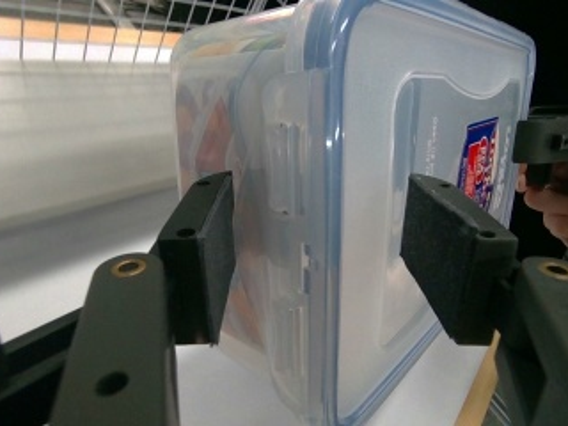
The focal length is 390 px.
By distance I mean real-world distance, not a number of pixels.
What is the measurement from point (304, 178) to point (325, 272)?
2.5 centimetres

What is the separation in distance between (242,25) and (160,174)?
21.6cm

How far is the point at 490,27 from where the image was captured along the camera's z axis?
173mm

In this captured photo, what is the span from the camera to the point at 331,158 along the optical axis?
9.5 cm

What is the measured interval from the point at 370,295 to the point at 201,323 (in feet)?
0.223

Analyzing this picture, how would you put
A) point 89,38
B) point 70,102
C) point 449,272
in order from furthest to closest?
point 89,38 > point 70,102 > point 449,272

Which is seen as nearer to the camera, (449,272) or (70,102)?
(449,272)

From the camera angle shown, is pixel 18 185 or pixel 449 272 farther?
pixel 18 185

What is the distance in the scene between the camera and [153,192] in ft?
1.042

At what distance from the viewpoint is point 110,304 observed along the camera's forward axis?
65 millimetres

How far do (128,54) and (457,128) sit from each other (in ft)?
1.159

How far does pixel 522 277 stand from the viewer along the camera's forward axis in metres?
0.070

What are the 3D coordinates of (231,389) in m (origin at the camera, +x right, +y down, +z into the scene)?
(-0.034, 0.114, 0.249)

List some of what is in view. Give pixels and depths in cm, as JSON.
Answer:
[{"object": "container", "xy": [378, 107], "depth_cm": 10.9}]

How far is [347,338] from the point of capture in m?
0.123

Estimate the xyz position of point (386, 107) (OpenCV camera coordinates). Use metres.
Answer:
(0.030, -0.031, 0.113)

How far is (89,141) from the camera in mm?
304

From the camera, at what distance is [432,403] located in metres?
0.322
